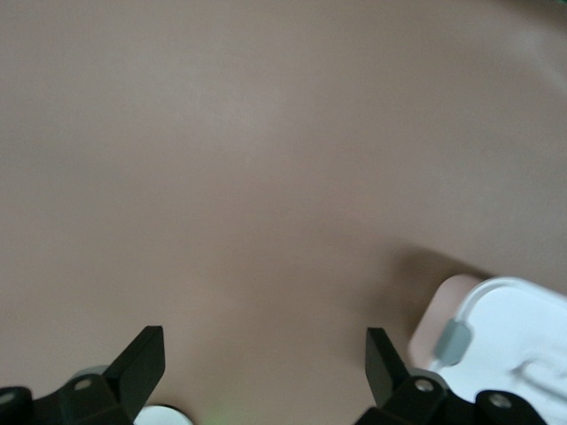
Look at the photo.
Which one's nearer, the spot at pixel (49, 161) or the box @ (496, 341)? the box @ (496, 341)
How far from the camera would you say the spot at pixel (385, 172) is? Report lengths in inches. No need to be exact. about 24 inches
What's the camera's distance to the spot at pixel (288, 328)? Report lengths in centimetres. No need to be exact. about 65 centimetres
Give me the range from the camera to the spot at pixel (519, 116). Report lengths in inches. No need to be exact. about 23 inches
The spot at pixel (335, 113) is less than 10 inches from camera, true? no
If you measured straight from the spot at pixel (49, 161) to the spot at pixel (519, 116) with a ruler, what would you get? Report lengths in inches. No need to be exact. about 33 inches
